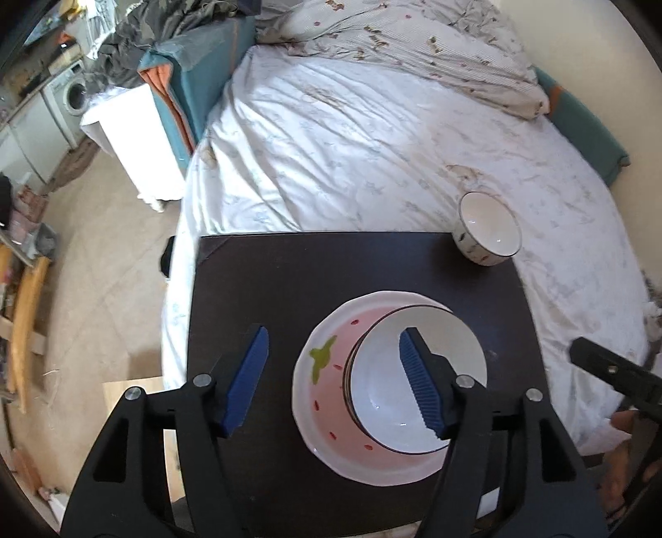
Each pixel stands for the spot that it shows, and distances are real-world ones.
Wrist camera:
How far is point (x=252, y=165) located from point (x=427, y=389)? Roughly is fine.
A straight line from point (x=252, y=165) to point (x=427, y=389) would be 16 inches long.

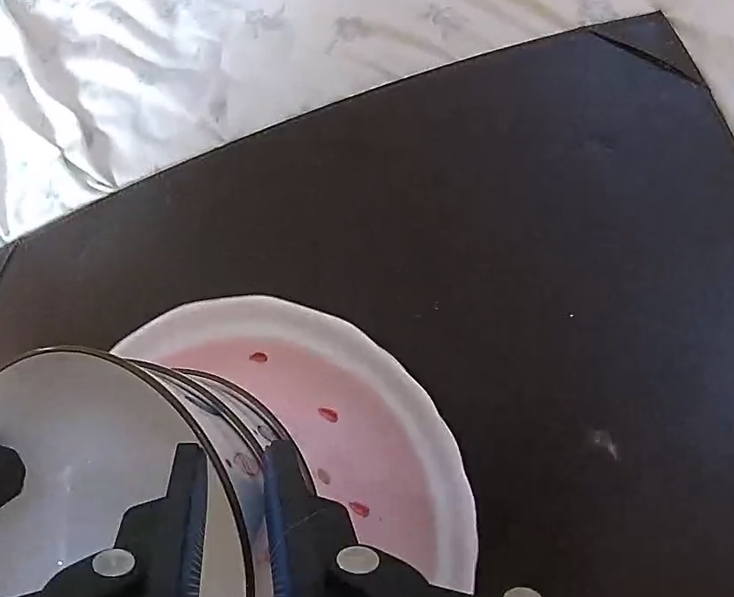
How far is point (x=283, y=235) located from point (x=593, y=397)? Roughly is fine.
A straight line from point (x=283, y=235) to point (x=593, y=397) would be 7 inches long.

